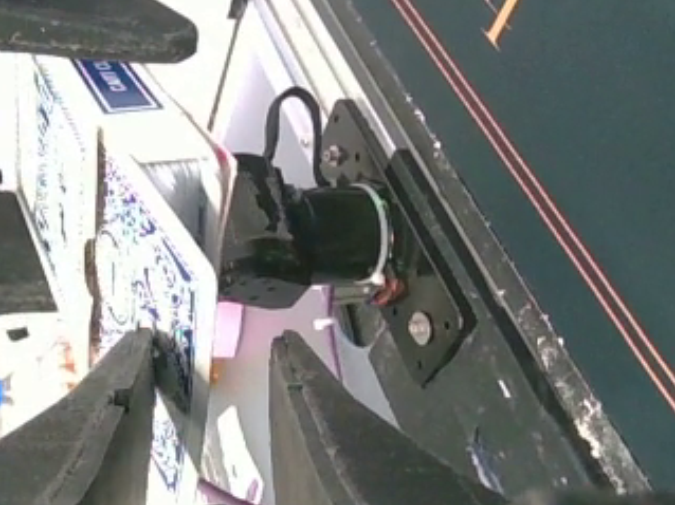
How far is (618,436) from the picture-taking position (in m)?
0.39

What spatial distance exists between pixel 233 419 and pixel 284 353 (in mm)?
724

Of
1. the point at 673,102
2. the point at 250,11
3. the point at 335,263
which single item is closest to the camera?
the point at 673,102

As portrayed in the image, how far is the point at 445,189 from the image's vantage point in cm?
48.7

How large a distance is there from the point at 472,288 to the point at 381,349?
0.11 metres

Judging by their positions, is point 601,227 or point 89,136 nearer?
point 89,136

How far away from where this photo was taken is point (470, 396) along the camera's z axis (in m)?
0.48

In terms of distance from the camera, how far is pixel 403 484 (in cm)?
8.2

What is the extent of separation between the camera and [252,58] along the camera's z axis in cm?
73.7

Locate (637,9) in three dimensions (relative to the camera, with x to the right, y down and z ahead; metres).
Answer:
(0.122, -0.100, 0.357)

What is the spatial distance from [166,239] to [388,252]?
0.39 m

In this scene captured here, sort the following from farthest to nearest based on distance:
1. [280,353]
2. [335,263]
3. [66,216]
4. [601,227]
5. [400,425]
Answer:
1. [400,425]
2. [335,263]
3. [601,227]
4. [66,216]
5. [280,353]

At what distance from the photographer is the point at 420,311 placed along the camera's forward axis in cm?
51.1

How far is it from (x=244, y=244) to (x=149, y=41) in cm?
29.1

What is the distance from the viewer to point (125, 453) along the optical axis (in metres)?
0.10

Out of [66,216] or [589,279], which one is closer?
[66,216]

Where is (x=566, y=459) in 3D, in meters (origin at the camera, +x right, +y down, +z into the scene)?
(0.109, 0.100, 0.421)

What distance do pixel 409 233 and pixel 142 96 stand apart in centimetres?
36.4

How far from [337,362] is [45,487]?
0.55 metres

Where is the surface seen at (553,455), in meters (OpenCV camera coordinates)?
(0.105, 0.100, 0.428)

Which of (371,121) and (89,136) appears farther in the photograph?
(371,121)

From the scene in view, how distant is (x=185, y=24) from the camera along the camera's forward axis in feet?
0.58

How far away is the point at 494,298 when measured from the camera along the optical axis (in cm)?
46.1
